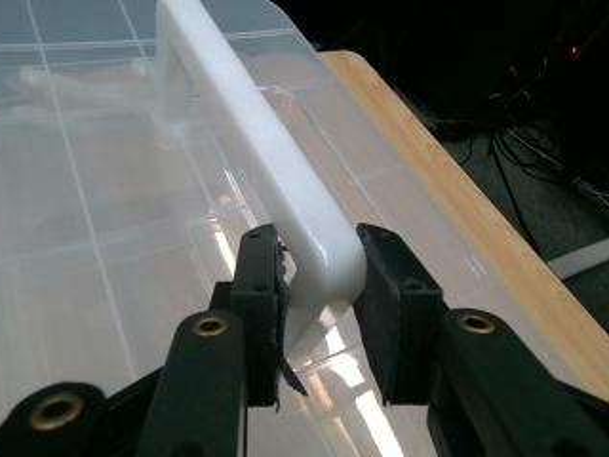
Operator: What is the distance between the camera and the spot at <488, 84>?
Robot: 58.8 in
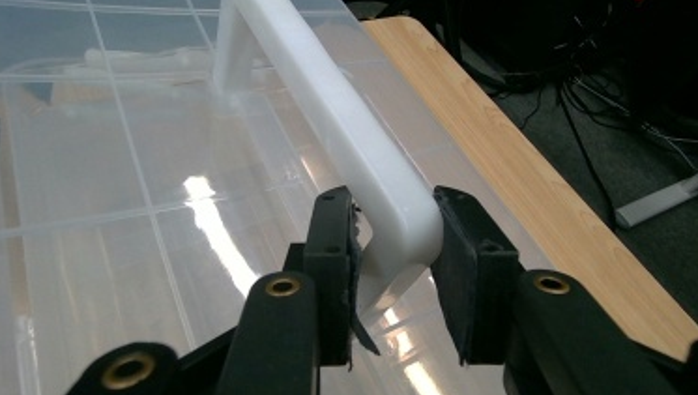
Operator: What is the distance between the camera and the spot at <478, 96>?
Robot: 19.8 in
